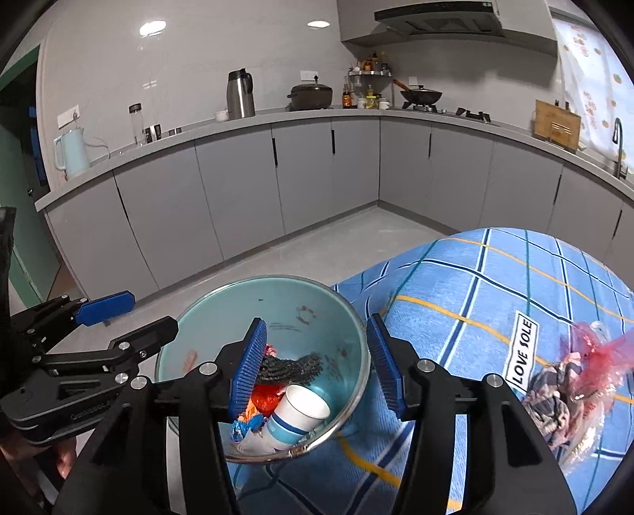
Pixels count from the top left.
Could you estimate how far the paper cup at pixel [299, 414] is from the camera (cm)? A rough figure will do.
26 cm
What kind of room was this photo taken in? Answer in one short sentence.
It was taken in a kitchen.
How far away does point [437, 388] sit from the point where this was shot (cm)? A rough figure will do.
6 cm
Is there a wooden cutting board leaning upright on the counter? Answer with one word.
Yes
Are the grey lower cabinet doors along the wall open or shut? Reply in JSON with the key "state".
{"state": "shut"}
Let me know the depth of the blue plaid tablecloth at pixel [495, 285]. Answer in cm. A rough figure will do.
23 cm
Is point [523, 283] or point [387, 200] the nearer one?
point [523, 283]
